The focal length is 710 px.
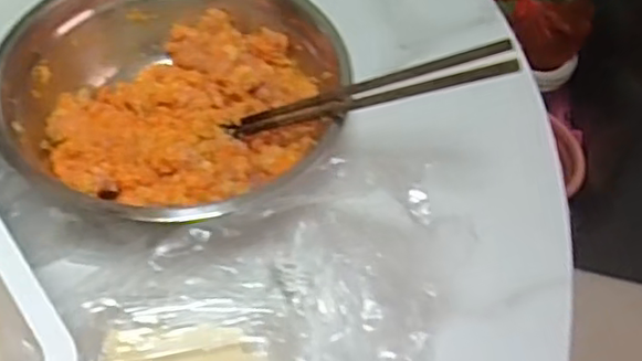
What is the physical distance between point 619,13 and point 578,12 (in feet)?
0.759

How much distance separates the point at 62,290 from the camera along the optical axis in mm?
441

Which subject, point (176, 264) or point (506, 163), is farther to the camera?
point (506, 163)

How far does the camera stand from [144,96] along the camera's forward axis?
1.733ft

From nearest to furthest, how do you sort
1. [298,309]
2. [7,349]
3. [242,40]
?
[7,349] → [298,309] → [242,40]

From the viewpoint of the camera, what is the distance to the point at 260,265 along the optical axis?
1.542 feet

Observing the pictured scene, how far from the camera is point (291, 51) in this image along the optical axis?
54.6 centimetres

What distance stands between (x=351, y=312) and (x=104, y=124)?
219mm

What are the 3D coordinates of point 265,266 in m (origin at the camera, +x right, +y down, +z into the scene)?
(-0.036, 0.056, 0.468)

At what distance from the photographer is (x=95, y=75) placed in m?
0.532

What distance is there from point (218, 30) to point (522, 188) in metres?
0.259

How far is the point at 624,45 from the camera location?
1514 millimetres

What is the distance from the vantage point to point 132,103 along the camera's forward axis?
0.520 metres

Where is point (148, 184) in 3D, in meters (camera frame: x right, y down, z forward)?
(-0.118, 0.003, 0.493)

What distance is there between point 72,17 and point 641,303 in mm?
1384

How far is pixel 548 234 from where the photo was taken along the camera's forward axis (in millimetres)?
496

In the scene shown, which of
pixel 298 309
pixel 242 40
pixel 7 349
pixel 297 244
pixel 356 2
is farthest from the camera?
pixel 356 2

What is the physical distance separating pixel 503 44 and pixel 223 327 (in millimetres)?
236

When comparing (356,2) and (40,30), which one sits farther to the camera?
(356,2)

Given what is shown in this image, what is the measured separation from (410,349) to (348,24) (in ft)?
1.029

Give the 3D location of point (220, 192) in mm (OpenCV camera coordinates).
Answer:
(-68, 8, 484)

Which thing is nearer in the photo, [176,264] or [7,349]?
[7,349]

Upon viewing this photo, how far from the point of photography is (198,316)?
434 mm
